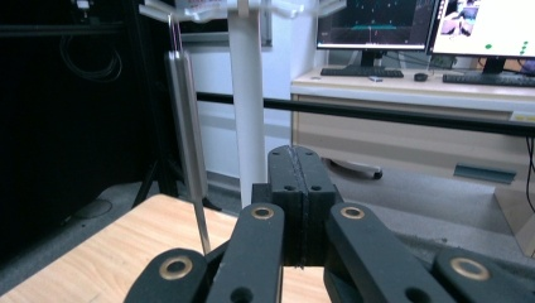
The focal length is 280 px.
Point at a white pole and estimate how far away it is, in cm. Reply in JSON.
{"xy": [244, 24], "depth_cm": 15.2}
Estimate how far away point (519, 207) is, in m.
1.369
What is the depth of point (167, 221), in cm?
63.4
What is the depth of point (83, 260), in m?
0.531
